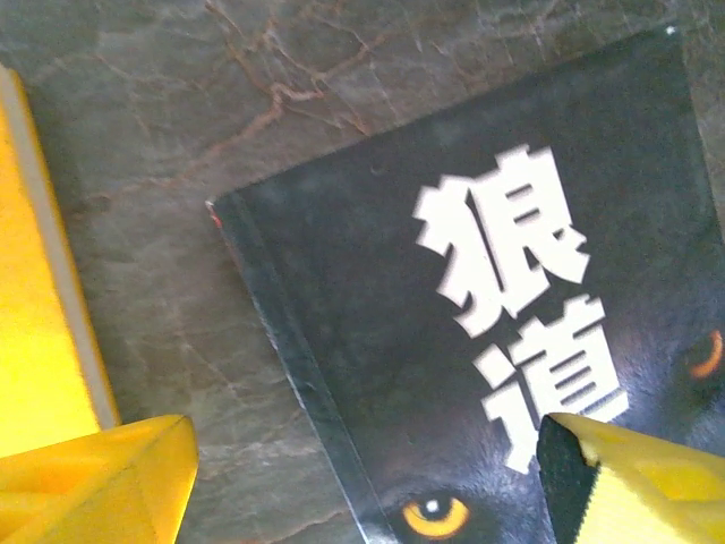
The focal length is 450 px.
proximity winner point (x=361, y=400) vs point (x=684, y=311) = point (x=361, y=400)
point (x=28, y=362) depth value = 0.10 m
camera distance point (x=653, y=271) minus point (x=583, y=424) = 0.06 m
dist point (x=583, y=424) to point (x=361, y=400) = 0.06 m
